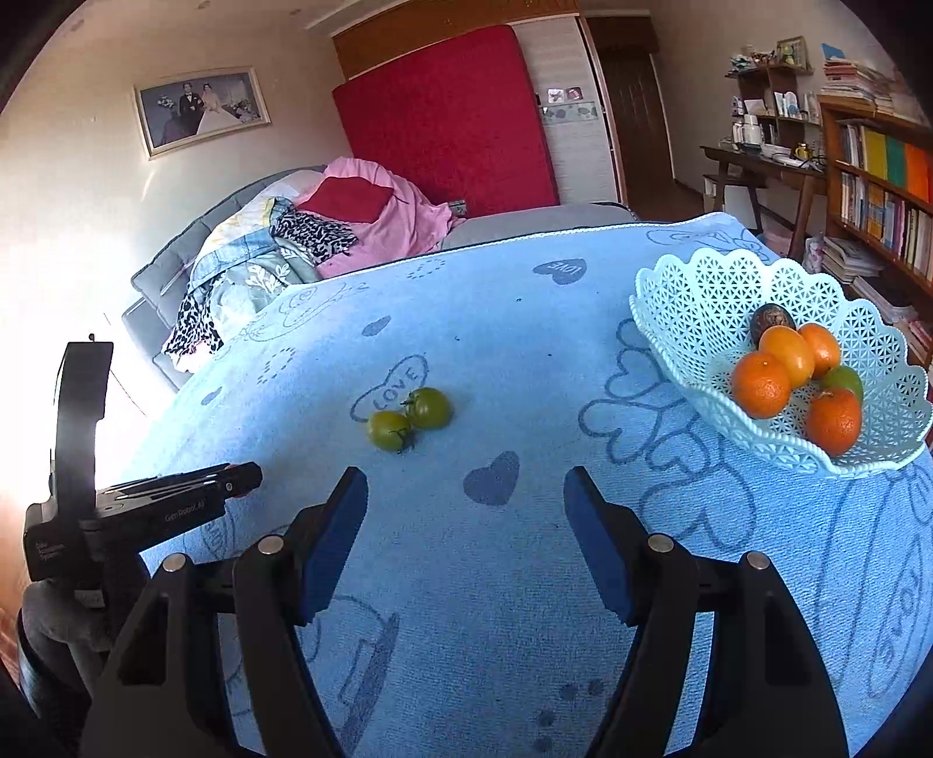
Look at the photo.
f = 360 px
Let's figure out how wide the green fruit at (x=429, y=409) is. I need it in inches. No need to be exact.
1 inch
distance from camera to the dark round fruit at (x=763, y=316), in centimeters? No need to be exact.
18 centimeters
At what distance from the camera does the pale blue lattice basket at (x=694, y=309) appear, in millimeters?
217 millimeters
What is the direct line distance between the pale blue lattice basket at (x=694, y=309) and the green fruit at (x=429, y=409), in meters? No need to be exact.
0.20 meters
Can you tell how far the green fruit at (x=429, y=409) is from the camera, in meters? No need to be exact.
0.22 meters
